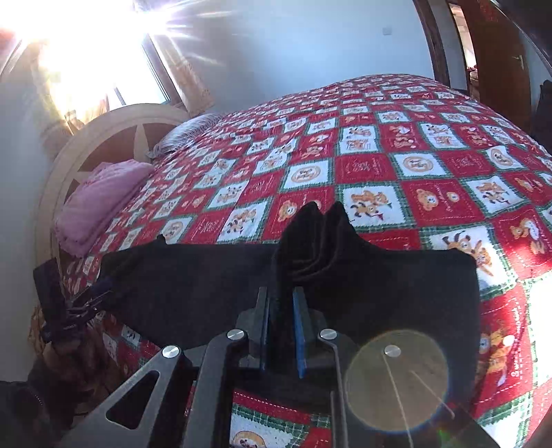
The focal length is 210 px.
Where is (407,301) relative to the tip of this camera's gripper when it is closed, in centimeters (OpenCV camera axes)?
(10.6, 1.5, 1.6)

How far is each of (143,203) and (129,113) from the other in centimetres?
105.5

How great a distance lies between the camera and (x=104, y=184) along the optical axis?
27.48 inches

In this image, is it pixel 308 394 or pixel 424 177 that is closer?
pixel 308 394

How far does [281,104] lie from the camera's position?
0.964 m

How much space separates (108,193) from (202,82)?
1.484 meters

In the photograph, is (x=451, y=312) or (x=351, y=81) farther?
(x=351, y=81)

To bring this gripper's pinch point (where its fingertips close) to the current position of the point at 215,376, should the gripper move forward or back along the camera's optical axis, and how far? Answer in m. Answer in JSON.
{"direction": "back", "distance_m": 0.076}

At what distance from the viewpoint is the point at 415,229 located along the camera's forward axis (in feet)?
0.647

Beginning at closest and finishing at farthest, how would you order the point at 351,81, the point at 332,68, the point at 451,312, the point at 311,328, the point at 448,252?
1. the point at 311,328
2. the point at 451,312
3. the point at 448,252
4. the point at 351,81
5. the point at 332,68

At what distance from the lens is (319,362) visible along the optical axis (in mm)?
62

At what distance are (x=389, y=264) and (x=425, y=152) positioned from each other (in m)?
0.263

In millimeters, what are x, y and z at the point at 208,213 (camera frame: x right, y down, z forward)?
(-132, -47, 396)

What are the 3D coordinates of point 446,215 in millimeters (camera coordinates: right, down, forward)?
(196, -26, 189)

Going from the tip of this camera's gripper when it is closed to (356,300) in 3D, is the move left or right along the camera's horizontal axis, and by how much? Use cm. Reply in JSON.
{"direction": "right", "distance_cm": 6.4}

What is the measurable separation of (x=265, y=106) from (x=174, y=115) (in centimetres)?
89.8

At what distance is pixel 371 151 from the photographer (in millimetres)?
343

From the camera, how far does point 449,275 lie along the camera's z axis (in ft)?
0.463

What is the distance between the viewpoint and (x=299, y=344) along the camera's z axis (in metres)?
0.073

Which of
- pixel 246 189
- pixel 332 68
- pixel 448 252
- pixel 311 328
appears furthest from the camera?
pixel 332 68

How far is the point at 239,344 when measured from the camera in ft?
0.232

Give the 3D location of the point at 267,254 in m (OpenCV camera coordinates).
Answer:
(-0.011, 0.018, 0.234)

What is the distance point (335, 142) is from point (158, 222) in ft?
1.455

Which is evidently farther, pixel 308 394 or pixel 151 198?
pixel 151 198

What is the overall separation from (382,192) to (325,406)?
0.836 feet

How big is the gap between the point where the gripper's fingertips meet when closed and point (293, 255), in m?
0.036

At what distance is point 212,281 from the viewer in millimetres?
246
